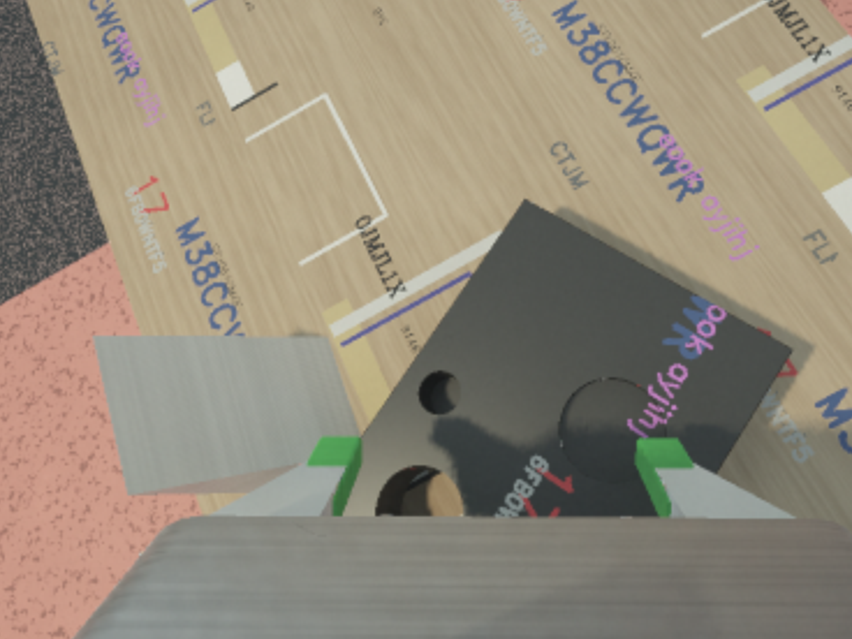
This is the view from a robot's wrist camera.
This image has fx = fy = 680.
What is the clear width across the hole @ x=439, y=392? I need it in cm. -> 1.3 cm
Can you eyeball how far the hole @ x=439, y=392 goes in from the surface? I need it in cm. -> 1.3 cm
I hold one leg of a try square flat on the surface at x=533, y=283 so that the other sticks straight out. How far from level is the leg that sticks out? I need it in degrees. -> 90°
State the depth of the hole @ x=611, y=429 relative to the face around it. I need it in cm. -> 0.4 cm
